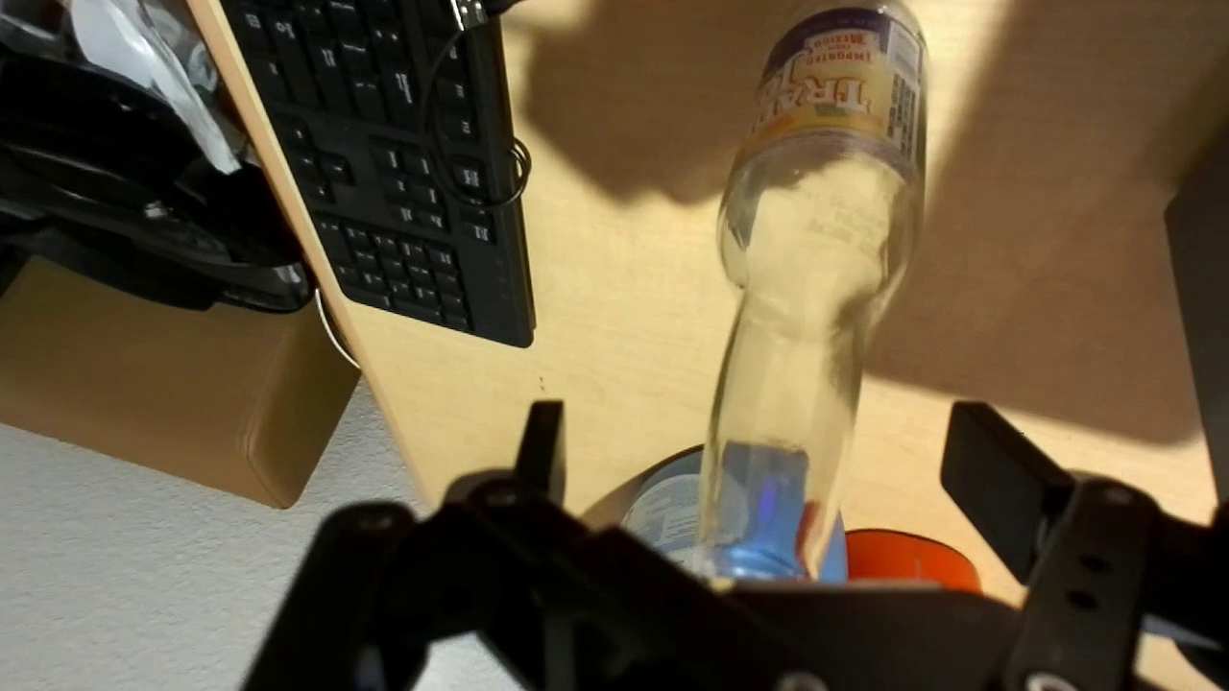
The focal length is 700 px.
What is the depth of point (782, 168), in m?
0.200
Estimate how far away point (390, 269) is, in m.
0.436
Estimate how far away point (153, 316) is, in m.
0.687
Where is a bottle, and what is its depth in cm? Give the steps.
Pixel: (821, 202)
Edges: (725, 269), (883, 308)
Size in pixels = sqrt((883 - 725)^2 + (308 - 269)^2) = 163 px
Physical size ≈ 4.7 cm
Distance from the camera = focal length * physical size / size in pixels = 700 * 4.7 / 163 = 20.2 cm
